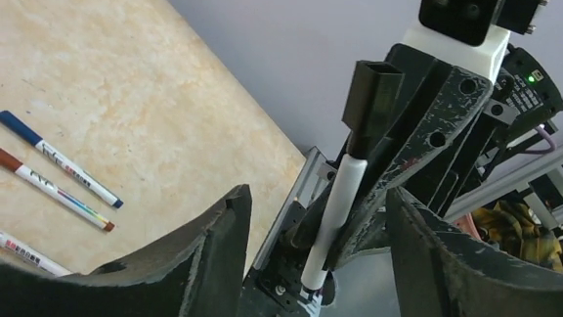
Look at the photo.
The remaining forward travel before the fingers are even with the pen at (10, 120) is 168 millimeters.
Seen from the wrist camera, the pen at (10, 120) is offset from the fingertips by 298 millimeters to the left.
